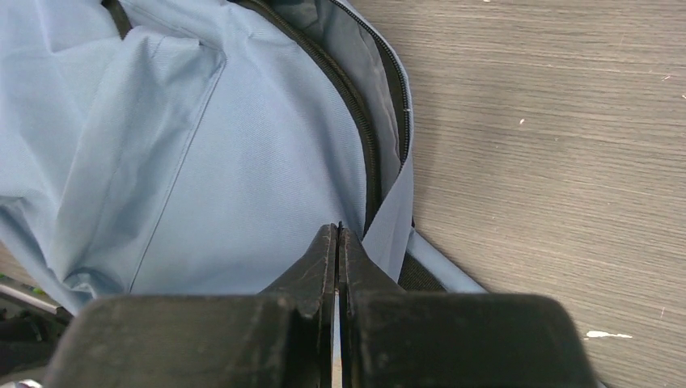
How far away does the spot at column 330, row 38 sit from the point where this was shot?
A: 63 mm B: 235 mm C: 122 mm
B
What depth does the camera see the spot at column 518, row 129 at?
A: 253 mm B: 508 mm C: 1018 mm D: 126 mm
A
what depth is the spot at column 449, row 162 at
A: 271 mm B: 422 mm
A
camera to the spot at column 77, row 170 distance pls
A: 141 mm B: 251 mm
B
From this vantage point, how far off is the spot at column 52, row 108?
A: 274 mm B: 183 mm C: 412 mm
A
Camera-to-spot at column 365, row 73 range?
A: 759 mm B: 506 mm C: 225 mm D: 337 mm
C
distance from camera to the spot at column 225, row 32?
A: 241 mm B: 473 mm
A
